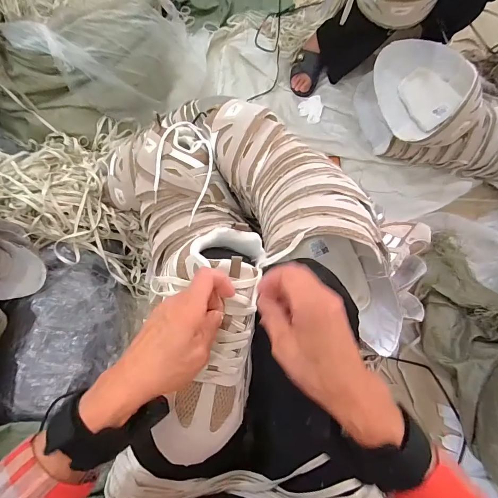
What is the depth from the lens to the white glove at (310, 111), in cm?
97.7
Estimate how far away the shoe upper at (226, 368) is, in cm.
35.1
